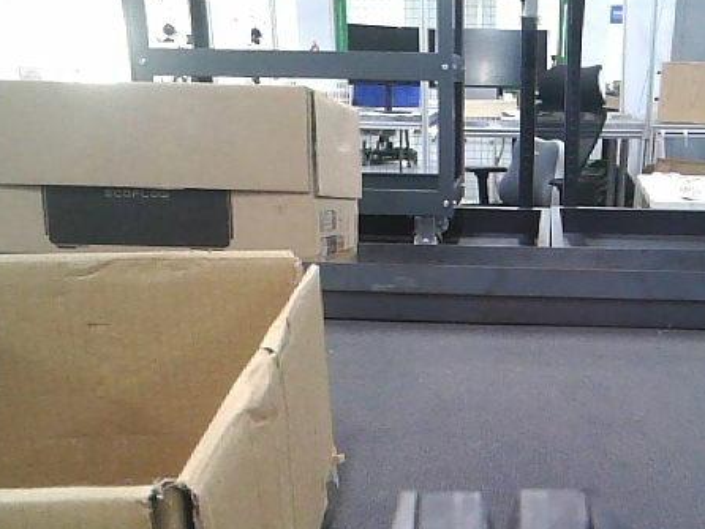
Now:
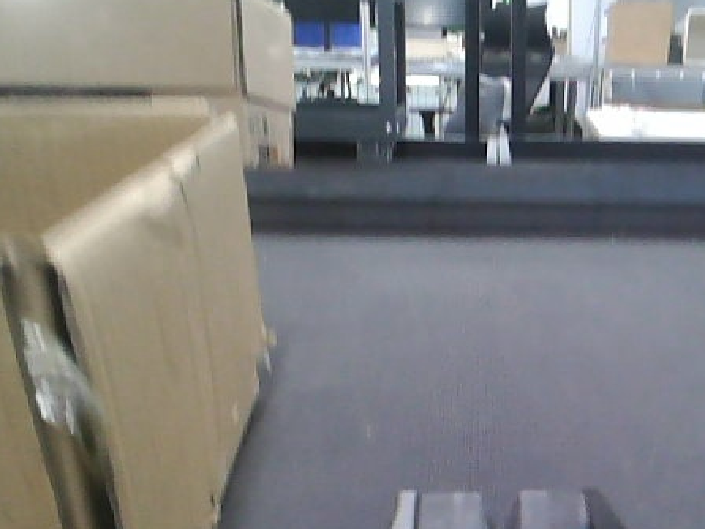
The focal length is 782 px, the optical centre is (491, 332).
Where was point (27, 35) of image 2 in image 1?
[123, 143]
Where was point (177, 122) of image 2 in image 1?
[267, 271]
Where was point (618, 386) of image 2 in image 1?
[664, 506]
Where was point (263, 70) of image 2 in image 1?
[333, 169]
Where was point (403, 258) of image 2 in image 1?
[460, 353]
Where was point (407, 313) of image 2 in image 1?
[463, 417]
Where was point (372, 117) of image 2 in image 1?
[430, 193]
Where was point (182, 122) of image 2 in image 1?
[271, 271]
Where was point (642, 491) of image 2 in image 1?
out of view
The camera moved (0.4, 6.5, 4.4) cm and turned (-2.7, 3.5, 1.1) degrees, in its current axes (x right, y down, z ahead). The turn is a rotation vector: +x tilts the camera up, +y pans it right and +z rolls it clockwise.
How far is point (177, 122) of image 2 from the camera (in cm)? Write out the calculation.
In image 1: (267, 271)
Lens distortion: small
With the camera's turn undone = (267, 271) rotated by (2.7, -3.5, -1.1) degrees = (212, 237)
Disparity in y = 237 - 122 = 115 px
Pixels from centre = 237 - 332 = -95 px
Depth = (focal length * move down - pixels from centre * move ahead) / disparity = (782 * 6.5 - (-95) * 4.4) / 115 = (5083 - (-418)) / 115 = 5501 / 115 = 47.8 cm
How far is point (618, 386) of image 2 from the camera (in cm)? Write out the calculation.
In image 1: (664, 506)
Lens distortion: small
With the camera's turn undone = (664, 506) rotated by (2.7, -3.5, -1.1) degrees = (616, 463)
Disparity in y = 463 - 386 = 77 px
Pixels from centre = 463 - 332 = 131 px
Depth = (focal length * move down - pixels from centre * move ahead) / disparity = (782 * 6.5 - 131 * 4.4) / 77 = (5083 - 576.4) / 77 = 4506.6 / 77 = 58.5 cm
